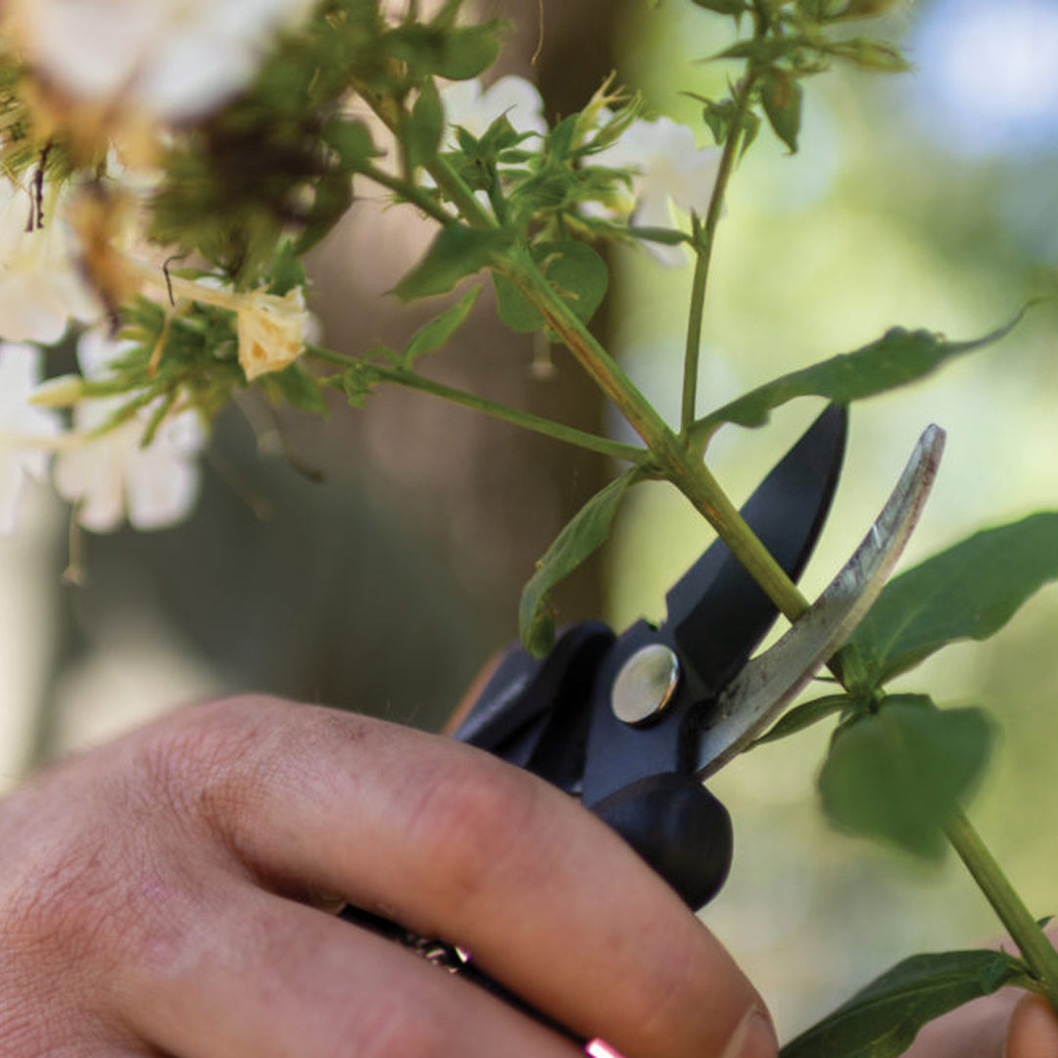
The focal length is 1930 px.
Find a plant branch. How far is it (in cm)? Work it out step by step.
Location: (705, 252)
Edge pixels: (680, 433), (759, 29)
Apparent size = √((759 - 680)² + (433 - 29)²) = 412 px
True size ≈ 5.4 cm
Depth = focal length × true size / apparent size = 1930 × 5.4 / 412 = 25.3 cm
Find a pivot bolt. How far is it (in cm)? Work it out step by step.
Location: (646, 685)
Edge pixels: (622, 721), (668, 648)
Apparent size = √((668 - 622)² + (721 - 648)²) = 86 px
True size ≈ 1.3 cm
Depth = focal length × true size / apparent size = 1930 × 1.3 / 86 = 29.2 cm
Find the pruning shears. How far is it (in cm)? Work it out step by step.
Location: (688, 680)
Edge pixels: (423, 950), (931, 426)
Apparent size = √((931 - 423)² + (950 - 426)²) = 730 px
True size ≈ 10.8 cm
Depth = focal length × true size / apparent size = 1930 × 10.8 / 730 = 28.6 cm
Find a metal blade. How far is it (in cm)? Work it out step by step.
Location: (818, 620)
Edge pixels: (700, 776), (941, 430)
Apparent size = √((941 - 700)² + (776 - 430)²) = 422 px
True size ≈ 5.5 cm
Depth = focal length × true size / apparent size = 1930 × 5.5 / 422 = 25.2 cm
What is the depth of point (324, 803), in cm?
27.2
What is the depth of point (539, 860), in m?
0.262
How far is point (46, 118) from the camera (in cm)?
24.3
